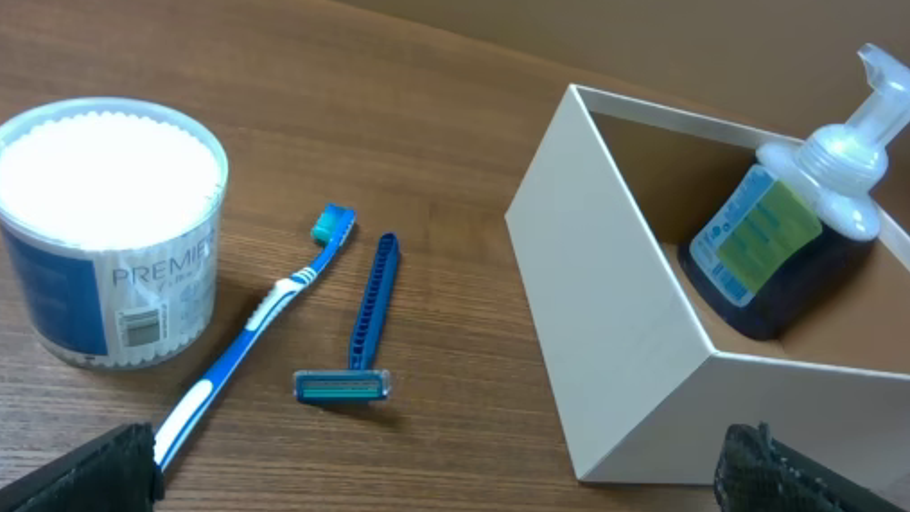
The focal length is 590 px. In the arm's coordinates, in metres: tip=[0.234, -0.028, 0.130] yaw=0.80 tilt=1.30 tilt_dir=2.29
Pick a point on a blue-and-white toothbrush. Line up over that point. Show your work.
Blue-and-white toothbrush: pixel (338, 218)
Where the gripper would land: below the image
Gap right in the image ≈ -0.020 m
Gap up in the image ≈ 0.210 m
Image right, in the arm's axes = (cos(yaw), sin(yaw)) = (cos(0.80), sin(0.80)) = (0.697, 0.717)
Image up, in the arm's axes = (-sin(yaw), cos(yaw)) = (-0.717, 0.697)
Move = gap right × image right + gap up × image up = -0.020 × (0.697, 0.717) + 0.210 × (-0.717, 0.697) = (-0.165, 0.132) m
Target = tip + move = (0.234, -0.028) + (-0.165, 0.132) = (0.069, 0.104) m
Distance to move = √((-0.165)² + 0.132²) = 0.211 m
Already lined up (within 0.02 m)? 0.211 ≥ 0.02, so no
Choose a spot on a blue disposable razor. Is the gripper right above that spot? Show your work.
Blue disposable razor: pixel (358, 383)
Where the gripper would land: below the image
Gap right in the image ≈ 0.002 m
Gap up in the image ≈ 0.100 m
Image right, in the arm's axes = (cos(yaw), sin(yaw)) = (cos(0.80), sin(0.80)) = (0.697, 0.717)
Image up, in the arm's axes = (-sin(yaw), cos(yaw)) = (-0.717, 0.697)
Move = gap right × image right + gap up × image up = 0.002 × (0.697, 0.717) + 0.100 × (-0.717, 0.697) = (-0.070, 0.071) m
Target = tip + move = (0.234, -0.028) + (-0.070, 0.071) = (0.164, 0.043) m
Distance to move = √((-0.070)² + 0.071²) = 0.100 m
Lined up (within 0.02 m)? 0.100 ≥ 0.02, so no
